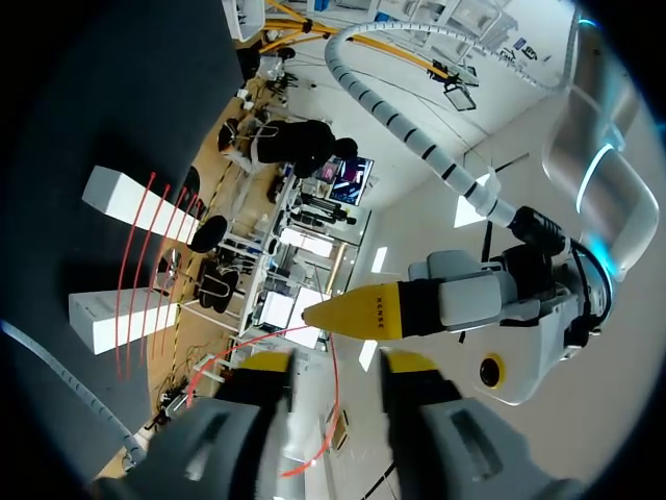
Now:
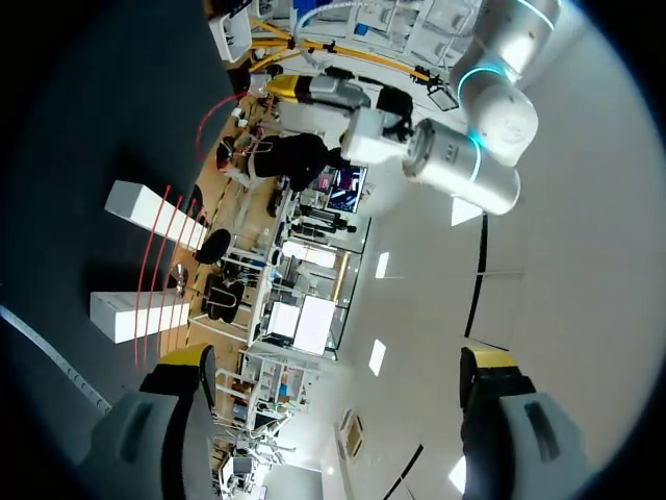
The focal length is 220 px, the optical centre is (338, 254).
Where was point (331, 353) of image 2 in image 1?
[321, 344]
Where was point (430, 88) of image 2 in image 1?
[447, 85]
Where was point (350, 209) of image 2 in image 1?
[352, 202]
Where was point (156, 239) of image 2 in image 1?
[139, 232]
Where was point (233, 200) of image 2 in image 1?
[233, 184]
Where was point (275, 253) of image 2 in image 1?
[272, 242]
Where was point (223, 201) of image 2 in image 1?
[222, 184]
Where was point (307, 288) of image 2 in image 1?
[302, 278]
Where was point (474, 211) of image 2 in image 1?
[478, 215]
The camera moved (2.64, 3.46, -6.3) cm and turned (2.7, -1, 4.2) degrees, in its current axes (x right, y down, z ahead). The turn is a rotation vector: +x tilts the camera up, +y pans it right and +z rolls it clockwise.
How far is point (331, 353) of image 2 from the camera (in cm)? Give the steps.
Match in image 1: (321, 344)
Lens distortion: too large to triangulate
Depth ≈ 586.6 cm
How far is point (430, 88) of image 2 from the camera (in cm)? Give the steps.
Match in image 1: (447, 85)
Lens distortion: too large to triangulate
Depth ≈ 123.2 cm
